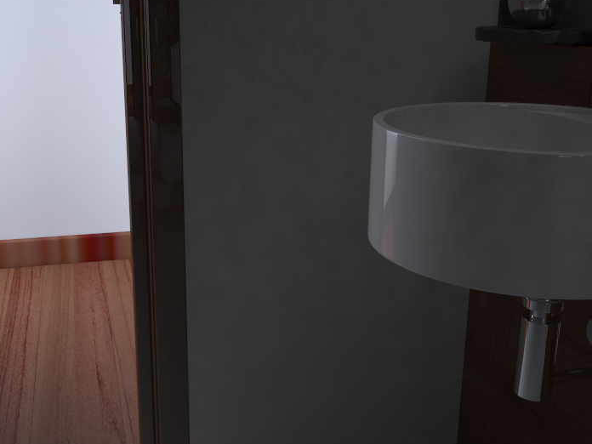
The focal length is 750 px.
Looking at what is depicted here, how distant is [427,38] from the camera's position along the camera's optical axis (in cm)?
143

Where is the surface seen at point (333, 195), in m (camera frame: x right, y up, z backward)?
(0.07, 0.05, -1.47)

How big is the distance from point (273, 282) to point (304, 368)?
21cm

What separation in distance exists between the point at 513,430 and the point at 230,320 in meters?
0.59

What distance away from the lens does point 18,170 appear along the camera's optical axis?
2.81 metres

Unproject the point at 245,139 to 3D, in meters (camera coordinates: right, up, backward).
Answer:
(-0.09, 0.15, -1.39)

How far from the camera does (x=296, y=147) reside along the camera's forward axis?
1.42 metres

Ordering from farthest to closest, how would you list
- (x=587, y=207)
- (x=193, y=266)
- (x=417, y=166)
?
(x=193, y=266) → (x=417, y=166) → (x=587, y=207)

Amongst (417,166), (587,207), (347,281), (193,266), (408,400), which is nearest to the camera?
(587,207)

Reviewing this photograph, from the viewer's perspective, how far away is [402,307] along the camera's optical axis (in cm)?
159

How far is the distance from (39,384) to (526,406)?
1.28 metres

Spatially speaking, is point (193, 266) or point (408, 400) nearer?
point (193, 266)

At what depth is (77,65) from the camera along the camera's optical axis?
2762 millimetres

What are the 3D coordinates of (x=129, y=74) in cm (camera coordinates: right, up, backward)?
(-30, 27, -137)

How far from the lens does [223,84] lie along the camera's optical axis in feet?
4.42

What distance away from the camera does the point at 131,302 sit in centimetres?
259

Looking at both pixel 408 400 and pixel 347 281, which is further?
pixel 408 400

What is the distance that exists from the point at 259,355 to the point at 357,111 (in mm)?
523

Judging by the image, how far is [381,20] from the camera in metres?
1.40

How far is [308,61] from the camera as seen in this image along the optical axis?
138 cm

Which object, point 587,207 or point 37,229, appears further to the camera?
point 37,229

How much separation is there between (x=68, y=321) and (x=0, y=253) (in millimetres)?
608

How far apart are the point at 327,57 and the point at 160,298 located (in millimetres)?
549
